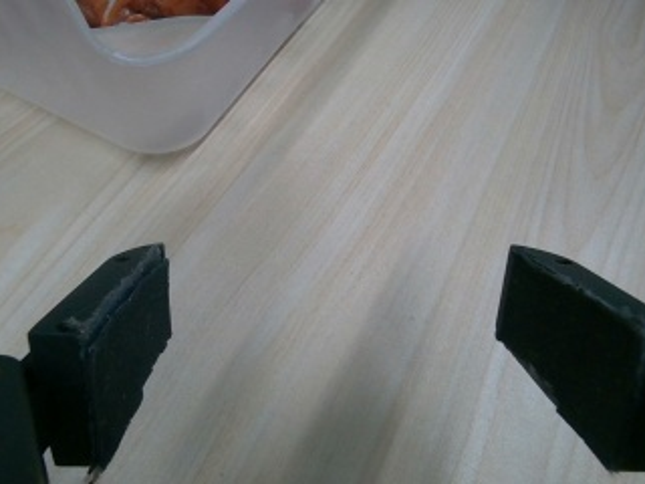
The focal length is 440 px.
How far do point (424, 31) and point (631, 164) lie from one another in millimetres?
110

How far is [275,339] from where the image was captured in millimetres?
134

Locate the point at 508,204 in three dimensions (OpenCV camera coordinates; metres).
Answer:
(0.071, -0.014, 0.171)

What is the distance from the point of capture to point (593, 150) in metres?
0.190

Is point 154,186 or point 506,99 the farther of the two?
point 506,99

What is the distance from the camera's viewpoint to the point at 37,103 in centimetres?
15.8

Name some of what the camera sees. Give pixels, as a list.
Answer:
- clear plastic bin (121, 81)

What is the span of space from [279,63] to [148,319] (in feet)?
0.494

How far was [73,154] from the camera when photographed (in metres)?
0.158

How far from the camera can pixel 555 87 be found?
0.680 feet

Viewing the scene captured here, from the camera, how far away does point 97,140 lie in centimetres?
16.2

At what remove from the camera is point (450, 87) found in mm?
200

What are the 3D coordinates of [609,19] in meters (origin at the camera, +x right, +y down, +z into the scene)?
(0.152, -0.118, 0.240)

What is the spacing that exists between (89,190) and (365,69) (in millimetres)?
128

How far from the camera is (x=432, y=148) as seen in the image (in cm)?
18.0

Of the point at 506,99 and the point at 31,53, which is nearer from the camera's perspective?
the point at 31,53

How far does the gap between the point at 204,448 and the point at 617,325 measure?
0.332 feet

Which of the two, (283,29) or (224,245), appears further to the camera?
(283,29)
